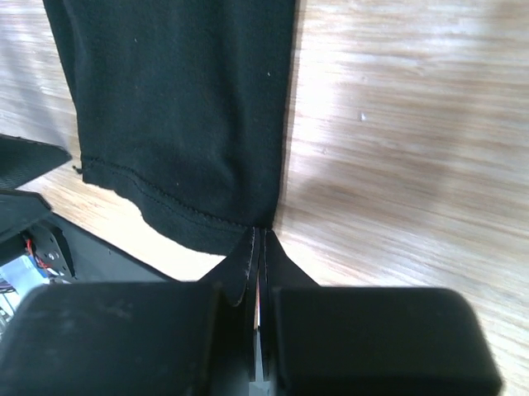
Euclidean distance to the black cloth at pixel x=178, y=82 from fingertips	7.8 centimetres
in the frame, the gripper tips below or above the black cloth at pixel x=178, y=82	below
